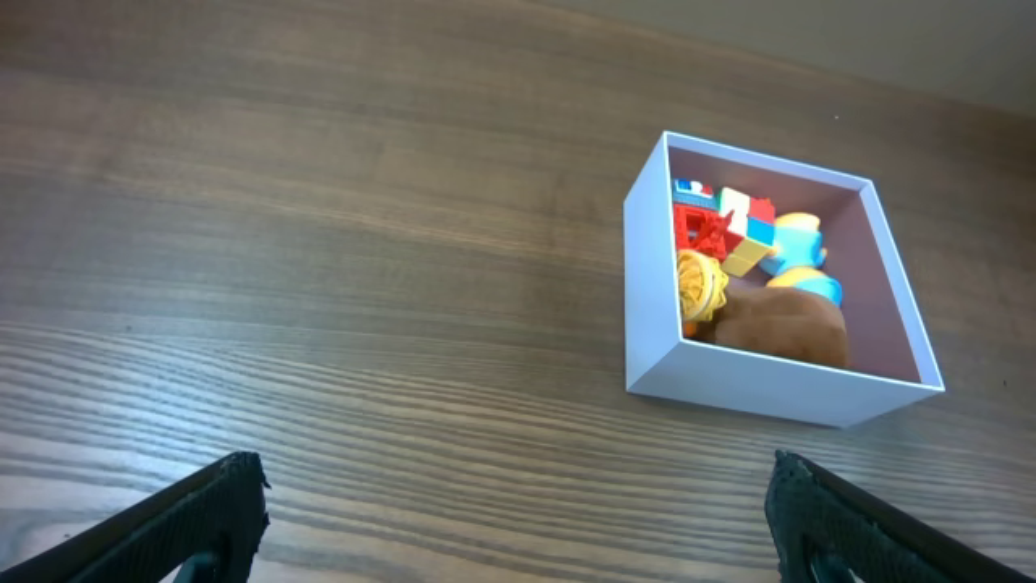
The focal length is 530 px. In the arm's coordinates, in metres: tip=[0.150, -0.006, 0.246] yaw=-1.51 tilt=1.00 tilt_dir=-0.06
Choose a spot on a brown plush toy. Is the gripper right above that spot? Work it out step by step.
Brown plush toy: at (782, 323)
Going straight down, the gripper lands at: (434, 565)
Error right in the image ≈ 0.222 m
Error up in the image ≈ 0.150 m
Image right, in the arm's axes = (cos(yaw), sin(yaw)) = (cos(-1.51), sin(-1.51)) = (0.061, -0.998)
Image up, in the arm's axes = (-sin(yaw), cos(yaw)) = (0.998, 0.061)
Move = error right × image right + error up × image up = 0.222 × (0.061, -0.998) + 0.150 × (0.998, 0.061) = (0.163, -0.212) m
New position = tip + move = (0.150, -0.006) + (0.163, -0.212) = (0.313, -0.218) m
Length of the move = √(0.163² + (-0.212)²) = 0.267 m
Lined up (within 0.02 m)? 0.267 ≥ 0.02, so no
